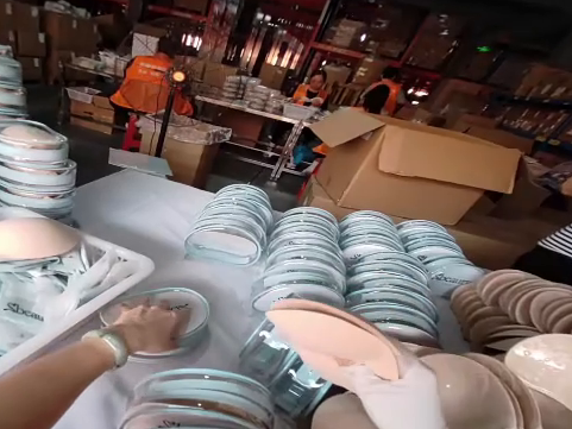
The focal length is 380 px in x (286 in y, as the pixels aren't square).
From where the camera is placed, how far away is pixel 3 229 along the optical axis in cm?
48.9

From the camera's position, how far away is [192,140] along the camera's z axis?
256.5 cm

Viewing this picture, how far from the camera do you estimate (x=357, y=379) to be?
0.33m

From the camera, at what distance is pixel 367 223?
1.05 meters

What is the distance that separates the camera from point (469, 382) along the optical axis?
472mm

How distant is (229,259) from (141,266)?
287 millimetres

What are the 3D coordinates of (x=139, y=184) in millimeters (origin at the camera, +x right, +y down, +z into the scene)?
(-460, -125, 1133)

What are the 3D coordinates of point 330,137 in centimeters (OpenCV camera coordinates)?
(20.1, -49.4, 196.8)

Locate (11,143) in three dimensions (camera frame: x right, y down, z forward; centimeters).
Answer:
(-48.0, -16.8, 61.0)

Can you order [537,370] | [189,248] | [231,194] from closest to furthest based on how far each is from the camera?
[537,370], [189,248], [231,194]

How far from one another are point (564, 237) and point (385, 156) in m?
0.76

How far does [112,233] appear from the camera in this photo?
0.79 metres

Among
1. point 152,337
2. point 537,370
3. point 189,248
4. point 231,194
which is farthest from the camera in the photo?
point 231,194

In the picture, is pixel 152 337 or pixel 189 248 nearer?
pixel 152 337

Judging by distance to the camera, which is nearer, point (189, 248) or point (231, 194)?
point (189, 248)

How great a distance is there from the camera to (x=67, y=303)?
1.361 ft

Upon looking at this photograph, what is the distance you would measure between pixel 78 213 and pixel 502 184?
1.88 metres

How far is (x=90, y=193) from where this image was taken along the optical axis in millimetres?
975

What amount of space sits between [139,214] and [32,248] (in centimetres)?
43.9

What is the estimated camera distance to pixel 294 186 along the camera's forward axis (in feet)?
13.13

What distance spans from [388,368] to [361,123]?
1.77 metres

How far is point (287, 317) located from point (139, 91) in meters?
3.33
